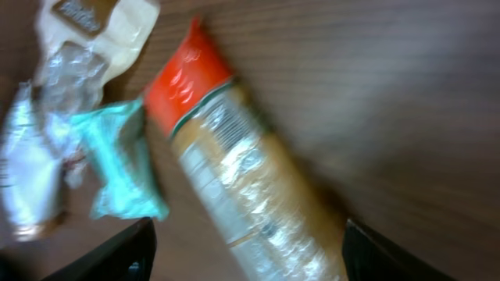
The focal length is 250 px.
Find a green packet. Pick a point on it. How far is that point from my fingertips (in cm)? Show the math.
Where the fingertips would meet: pixel (247, 232), depth ≈ 9.5 cm
Green packet: pixel (108, 127), depth ≈ 25.0 cm
Ahead = object depth - fingertip depth = 25.0 - 9.5 = 15.5 cm
Right of the fingertips ≈ -13.8 cm
Down from the fingertips ≈ -4.6 cm
Total distance = sqrt(ahead^2 + right^2 + down^2) = sqrt(15.5^2 + (-13.8)^2 + (-4.6)^2) = 21.3 cm
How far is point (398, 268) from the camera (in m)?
0.061
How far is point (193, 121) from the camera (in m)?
0.180
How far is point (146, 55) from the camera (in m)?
0.260
